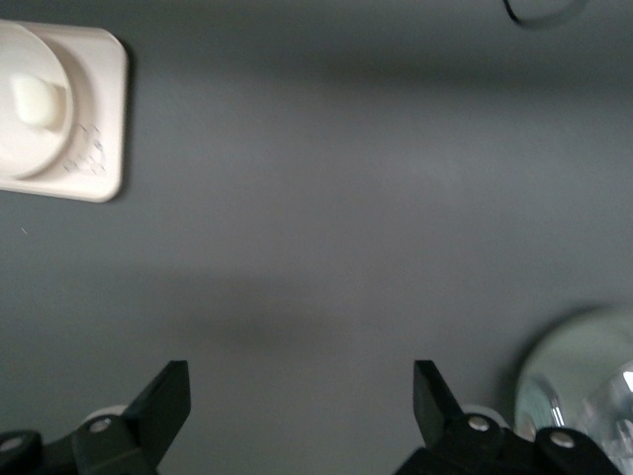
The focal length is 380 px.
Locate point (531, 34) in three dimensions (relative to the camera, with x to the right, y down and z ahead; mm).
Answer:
(254, -245, 452)

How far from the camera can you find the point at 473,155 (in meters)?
0.48

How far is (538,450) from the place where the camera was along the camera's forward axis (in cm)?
9.7

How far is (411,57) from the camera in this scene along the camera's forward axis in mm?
469

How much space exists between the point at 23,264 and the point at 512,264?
685mm

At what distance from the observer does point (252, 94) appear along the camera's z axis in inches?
19.47

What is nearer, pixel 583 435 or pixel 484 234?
pixel 583 435

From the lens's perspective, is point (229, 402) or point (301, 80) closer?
point (301, 80)

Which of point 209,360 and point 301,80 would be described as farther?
point 209,360

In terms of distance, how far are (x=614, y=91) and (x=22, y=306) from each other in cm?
84.6

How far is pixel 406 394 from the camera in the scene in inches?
20.59

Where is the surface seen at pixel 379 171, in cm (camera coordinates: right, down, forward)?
(7.7, -8.6, 49.0)

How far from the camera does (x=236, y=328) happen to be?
1.757 ft

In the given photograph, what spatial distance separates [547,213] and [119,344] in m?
0.61

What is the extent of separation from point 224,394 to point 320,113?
0.41m

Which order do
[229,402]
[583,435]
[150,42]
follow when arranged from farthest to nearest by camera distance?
[229,402], [150,42], [583,435]

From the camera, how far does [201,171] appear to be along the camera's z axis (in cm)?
51.3

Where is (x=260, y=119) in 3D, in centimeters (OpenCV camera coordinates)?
(-7.6, -15.6, 49.7)

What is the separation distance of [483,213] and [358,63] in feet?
0.80

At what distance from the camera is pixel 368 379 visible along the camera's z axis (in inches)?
20.69

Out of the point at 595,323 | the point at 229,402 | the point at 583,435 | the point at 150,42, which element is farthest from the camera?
the point at 229,402

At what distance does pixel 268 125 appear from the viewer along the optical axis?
49.7 cm

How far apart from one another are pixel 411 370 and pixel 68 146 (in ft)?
1.85
